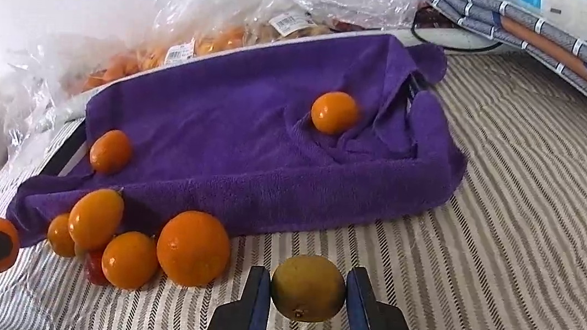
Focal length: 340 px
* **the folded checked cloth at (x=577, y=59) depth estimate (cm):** 21.4
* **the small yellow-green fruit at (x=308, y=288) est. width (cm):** 2.5
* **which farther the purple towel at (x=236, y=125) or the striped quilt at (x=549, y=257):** purple towel
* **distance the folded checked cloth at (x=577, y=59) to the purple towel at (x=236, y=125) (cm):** 31.5
